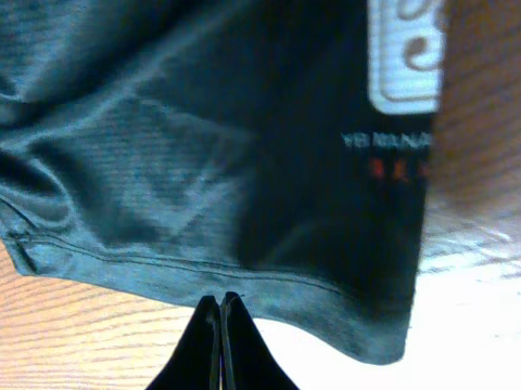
Prompt: Straight-line distance, gripper fingertips to the white logo at pixel column 407, row 60, in metres? Number only.
Response: 0.077

